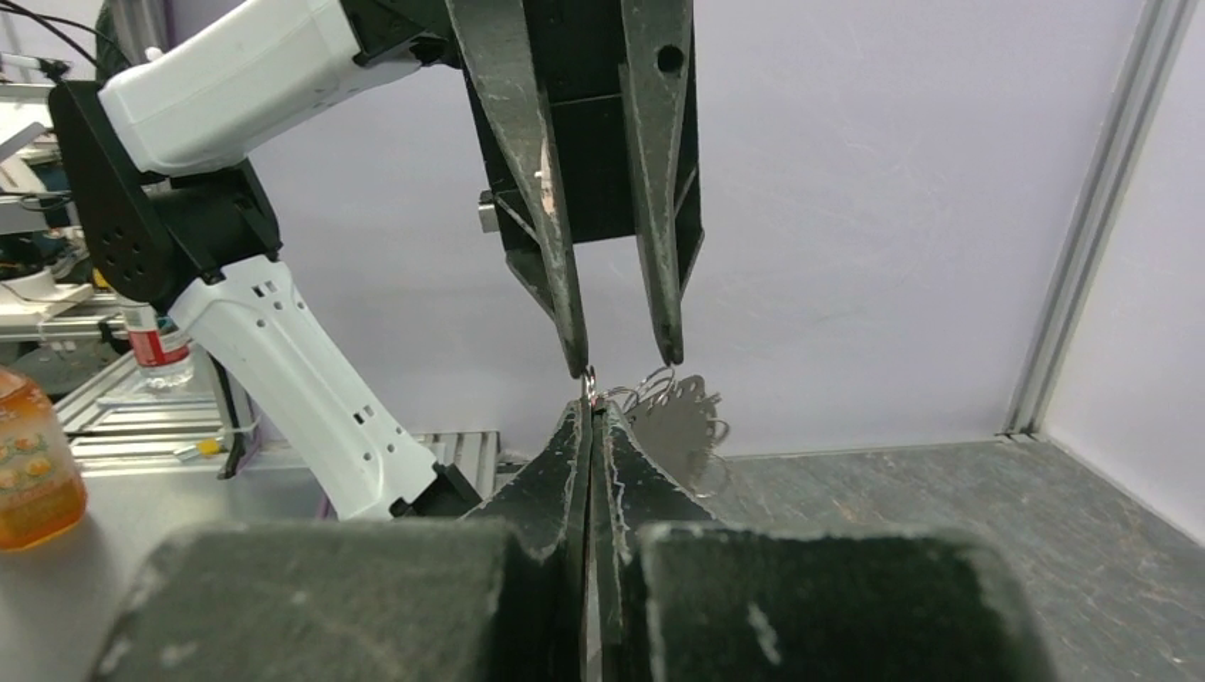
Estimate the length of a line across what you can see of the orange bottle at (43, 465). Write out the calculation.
Actual size ≈ 14.2 cm
Opposite edges: (43, 392), (43, 540)
Size in the image = 540 − 392 = 148 px
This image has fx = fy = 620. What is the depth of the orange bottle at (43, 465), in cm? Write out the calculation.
Depth = focal length × actual size ÷ size in the image = 620 × 14.2 ÷ 148 = 59.5 cm
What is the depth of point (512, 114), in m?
0.167
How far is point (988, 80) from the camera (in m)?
0.663
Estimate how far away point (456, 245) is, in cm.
67.5
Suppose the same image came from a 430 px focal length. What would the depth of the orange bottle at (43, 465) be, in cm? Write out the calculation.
Depth = focal length × actual size ÷ size in the image = 430 × 14.2 ÷ 148 = 41.3 cm
